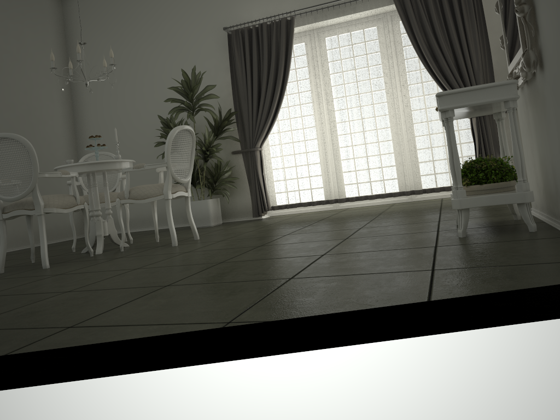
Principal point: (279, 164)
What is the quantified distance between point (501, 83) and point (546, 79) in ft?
0.68

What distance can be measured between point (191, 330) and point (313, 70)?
17.3 ft

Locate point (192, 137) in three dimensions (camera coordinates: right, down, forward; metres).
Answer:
(-0.82, -0.25, 4.56)

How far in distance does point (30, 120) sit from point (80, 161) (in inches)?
78.4

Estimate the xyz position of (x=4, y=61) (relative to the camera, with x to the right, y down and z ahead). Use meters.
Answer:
(-3.77, -1.41, 6.60)

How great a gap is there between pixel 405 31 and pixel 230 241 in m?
3.62

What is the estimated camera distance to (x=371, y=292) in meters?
1.64

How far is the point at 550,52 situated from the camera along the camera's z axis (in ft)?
7.39

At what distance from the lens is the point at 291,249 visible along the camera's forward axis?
3.03m

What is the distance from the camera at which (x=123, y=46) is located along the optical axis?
24.3 feet

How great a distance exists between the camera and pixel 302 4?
255 inches

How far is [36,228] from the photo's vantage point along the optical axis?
6.73 meters

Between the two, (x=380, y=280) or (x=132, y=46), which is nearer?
(x=380, y=280)

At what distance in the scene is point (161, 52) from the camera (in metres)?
7.18

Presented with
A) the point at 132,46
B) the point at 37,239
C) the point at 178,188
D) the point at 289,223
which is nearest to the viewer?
the point at 178,188

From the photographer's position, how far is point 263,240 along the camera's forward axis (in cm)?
376

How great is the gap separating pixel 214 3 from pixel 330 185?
3.10 metres

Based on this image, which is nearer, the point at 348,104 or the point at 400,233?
the point at 400,233

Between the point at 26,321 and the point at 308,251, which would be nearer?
the point at 26,321

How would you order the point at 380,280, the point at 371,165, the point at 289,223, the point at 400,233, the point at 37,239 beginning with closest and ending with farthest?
the point at 380,280 < the point at 400,233 < the point at 289,223 < the point at 371,165 < the point at 37,239

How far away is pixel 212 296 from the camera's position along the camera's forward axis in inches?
75.1

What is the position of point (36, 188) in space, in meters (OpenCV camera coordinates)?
(-1.86, 0.18, 3.70)

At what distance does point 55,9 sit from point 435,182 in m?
6.32
